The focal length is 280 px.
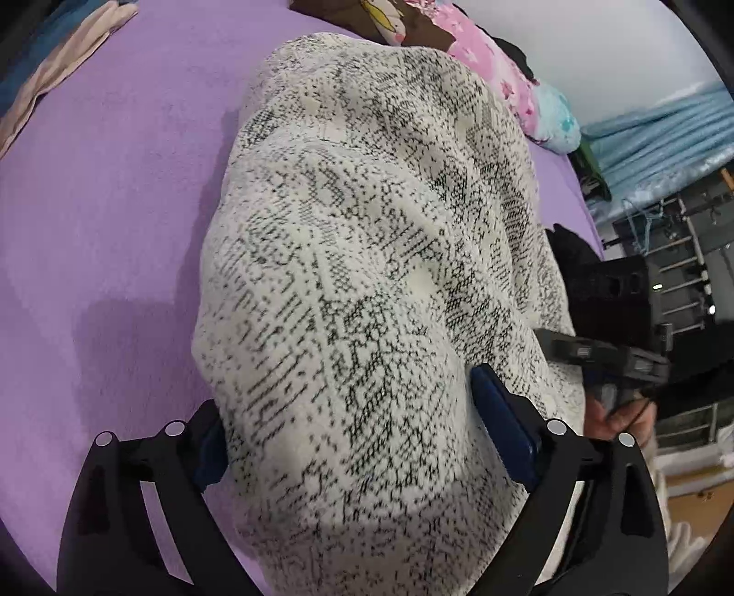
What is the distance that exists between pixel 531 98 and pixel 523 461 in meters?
1.22

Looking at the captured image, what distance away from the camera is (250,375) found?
0.232 feet

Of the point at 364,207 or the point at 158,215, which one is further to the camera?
the point at 158,215

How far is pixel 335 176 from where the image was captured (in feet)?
0.30

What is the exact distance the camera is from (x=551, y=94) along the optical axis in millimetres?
795

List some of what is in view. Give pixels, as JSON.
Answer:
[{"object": "metal rack", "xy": [679, 266]}, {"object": "purple bed sheet", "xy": [114, 206]}]

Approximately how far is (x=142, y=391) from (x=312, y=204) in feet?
0.45

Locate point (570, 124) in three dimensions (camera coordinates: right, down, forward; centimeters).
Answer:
(93.6, -79.3, 82.9)

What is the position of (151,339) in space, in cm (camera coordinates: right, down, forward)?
(-12.1, 2.3, 12.5)

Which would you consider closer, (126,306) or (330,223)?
(330,223)

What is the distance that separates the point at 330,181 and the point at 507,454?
114 mm

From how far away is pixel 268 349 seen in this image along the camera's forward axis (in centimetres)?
7.1

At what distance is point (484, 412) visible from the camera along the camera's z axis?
0.317 ft

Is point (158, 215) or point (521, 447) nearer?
point (521, 447)

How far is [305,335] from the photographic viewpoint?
7.3 cm

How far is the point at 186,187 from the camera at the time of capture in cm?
15.5

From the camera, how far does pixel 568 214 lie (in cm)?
76.9

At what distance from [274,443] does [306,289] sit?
0.04 metres
